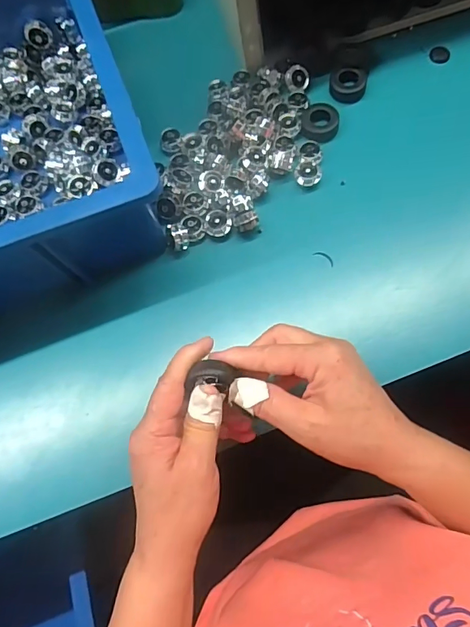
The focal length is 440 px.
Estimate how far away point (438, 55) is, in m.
0.478
